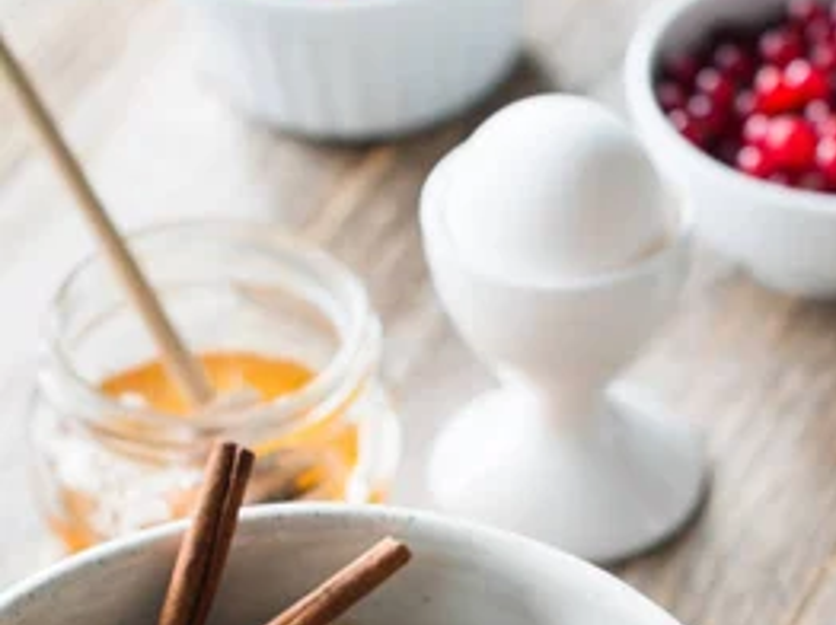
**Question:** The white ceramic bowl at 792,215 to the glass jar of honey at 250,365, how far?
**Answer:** 0.125 meters

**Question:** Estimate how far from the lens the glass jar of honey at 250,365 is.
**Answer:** 0.719 meters

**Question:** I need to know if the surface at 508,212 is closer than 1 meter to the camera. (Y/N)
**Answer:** Y

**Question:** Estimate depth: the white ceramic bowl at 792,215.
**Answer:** 0.744 meters

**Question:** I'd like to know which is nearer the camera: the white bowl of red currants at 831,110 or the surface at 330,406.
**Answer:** the surface at 330,406

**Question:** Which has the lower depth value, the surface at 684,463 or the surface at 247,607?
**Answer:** the surface at 247,607

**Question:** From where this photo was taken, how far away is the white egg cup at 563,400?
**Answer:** 0.711 meters

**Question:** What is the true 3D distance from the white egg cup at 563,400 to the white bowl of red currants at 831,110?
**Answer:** 0.121 meters

